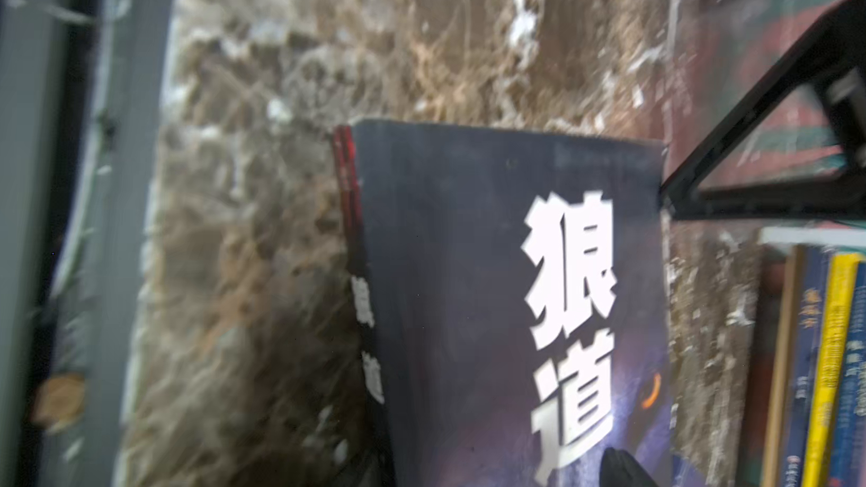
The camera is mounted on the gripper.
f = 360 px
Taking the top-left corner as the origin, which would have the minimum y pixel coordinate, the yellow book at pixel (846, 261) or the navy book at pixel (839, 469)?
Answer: The yellow book.
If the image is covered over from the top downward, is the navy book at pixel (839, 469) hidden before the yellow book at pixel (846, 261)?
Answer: No.
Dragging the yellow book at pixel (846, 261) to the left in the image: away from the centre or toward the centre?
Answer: Toward the centre.
